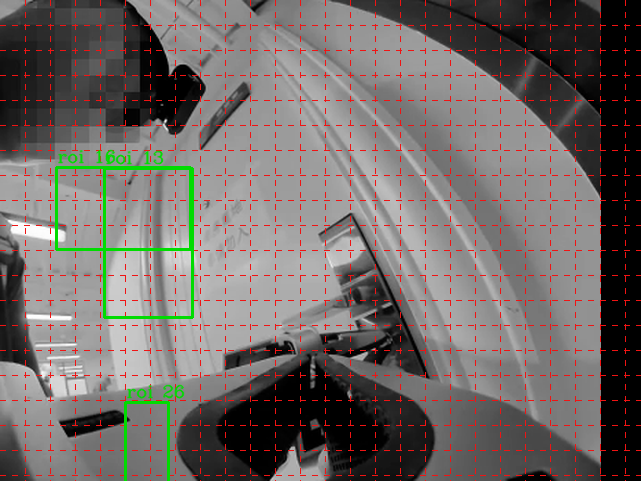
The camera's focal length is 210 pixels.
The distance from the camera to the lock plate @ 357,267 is 301 millimetres.
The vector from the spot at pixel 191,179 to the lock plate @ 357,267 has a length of 717 millimetres.
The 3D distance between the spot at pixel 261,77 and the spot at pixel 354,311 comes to 770 millimetres.
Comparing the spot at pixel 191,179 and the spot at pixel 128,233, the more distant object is the spot at pixel 128,233.
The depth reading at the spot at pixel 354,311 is 290 millimetres.
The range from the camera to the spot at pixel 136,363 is 800 millimetres.
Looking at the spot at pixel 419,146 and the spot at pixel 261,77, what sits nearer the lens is the spot at pixel 419,146.
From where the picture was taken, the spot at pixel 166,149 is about 931 millimetres away.
